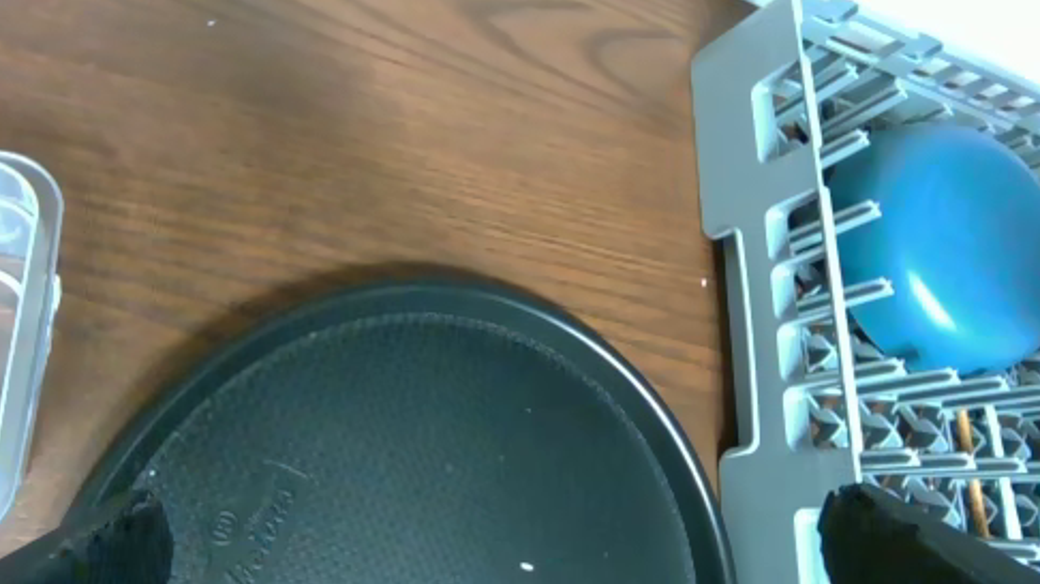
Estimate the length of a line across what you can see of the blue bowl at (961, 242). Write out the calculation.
True size ≈ 17.6 cm
Opposite edges: (934, 125), (971, 372)
Size in pixels = √((971 - 934)² + (372 - 125)²) = 250 px
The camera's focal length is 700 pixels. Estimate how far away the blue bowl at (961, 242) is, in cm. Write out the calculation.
Depth = focal length · true size / size in pixels = 700 · 17.6 / 250 = 49.3 cm
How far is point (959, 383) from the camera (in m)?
0.508
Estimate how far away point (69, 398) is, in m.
0.310
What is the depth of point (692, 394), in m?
0.463
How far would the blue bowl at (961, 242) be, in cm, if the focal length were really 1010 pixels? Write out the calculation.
Depth = focal length · true size / size in pixels = 1010 · 17.6 / 250 = 71.1 cm
